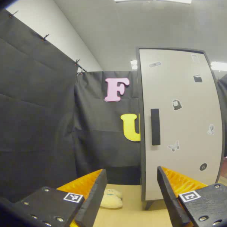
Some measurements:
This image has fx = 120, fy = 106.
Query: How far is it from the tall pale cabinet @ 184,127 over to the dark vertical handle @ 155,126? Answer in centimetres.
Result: 14.1 cm
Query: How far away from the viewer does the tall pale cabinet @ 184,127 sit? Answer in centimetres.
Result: 46.3 cm
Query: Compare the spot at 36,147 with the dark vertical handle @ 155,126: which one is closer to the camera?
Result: The dark vertical handle @ 155,126
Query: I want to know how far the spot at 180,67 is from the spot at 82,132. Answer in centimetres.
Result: 111.1 cm
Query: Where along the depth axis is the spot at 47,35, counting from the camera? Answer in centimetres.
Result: 89.6 cm
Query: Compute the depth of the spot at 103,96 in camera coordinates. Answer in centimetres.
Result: 139.6 cm
